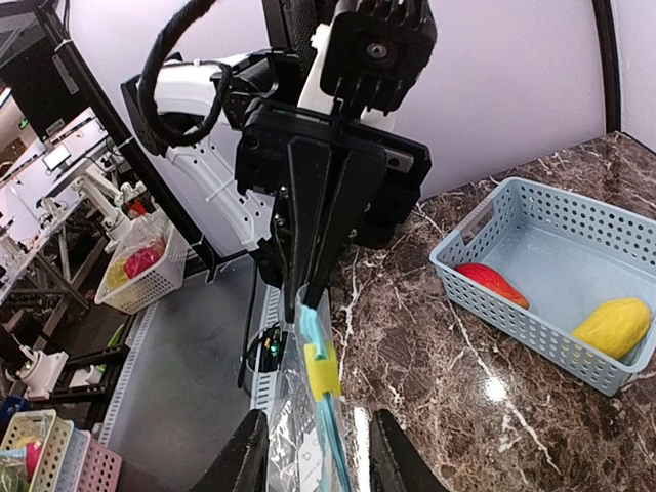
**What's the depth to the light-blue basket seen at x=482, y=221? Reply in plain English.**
The light-blue basket seen at x=482, y=221 sits about 48.6cm away.

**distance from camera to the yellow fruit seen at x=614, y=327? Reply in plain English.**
It's 26.8cm away.

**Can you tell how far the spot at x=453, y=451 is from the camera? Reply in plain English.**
It's 31.5cm away.

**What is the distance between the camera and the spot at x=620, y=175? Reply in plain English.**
46.6cm.

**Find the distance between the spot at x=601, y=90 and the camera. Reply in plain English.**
Roughly 54.6cm.

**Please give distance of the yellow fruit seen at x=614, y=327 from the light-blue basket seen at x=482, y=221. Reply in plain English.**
My estimate is 25.7cm.

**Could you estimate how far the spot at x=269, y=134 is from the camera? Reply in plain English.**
It's roughly 16.1cm from the lens.

